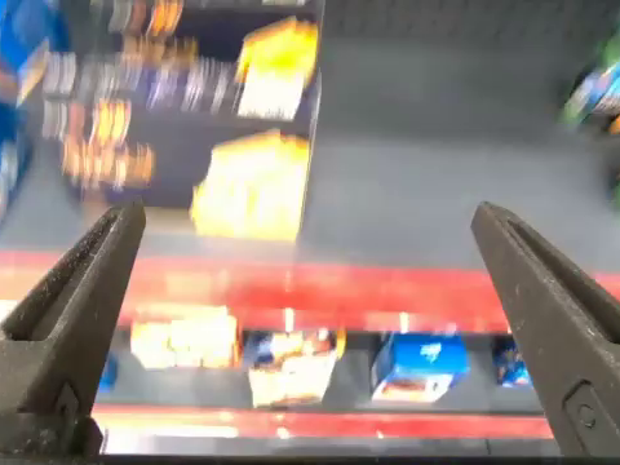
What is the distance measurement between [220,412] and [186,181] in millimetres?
415

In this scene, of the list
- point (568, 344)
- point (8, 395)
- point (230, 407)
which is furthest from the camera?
point (230, 407)

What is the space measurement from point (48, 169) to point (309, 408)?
0.438m

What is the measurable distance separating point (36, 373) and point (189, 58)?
0.883 feet

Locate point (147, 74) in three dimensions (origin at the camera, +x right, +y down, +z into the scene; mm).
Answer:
(-82, -80, 210)

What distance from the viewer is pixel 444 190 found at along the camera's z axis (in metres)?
0.317

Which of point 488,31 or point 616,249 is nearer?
point 616,249

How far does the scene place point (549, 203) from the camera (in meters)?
0.322

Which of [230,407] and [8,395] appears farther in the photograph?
[230,407]

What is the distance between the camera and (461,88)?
0.389 m

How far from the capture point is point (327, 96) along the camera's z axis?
0.365 m

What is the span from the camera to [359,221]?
0.291m

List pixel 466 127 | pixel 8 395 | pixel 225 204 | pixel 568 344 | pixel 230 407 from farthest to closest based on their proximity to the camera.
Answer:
pixel 230 407
pixel 466 127
pixel 225 204
pixel 568 344
pixel 8 395

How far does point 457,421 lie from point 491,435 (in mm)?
46

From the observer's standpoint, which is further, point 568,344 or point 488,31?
point 488,31

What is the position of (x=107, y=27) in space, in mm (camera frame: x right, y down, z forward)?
(-135, -137, 273)

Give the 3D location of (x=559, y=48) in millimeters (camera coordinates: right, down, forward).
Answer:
(246, -182, 443)

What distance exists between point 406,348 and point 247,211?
335 mm

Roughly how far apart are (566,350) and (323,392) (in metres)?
0.497

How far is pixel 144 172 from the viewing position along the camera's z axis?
23.4 cm

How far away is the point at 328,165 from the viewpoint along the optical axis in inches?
12.51

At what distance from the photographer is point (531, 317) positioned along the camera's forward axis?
101 mm

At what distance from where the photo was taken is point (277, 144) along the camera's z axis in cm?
21.3
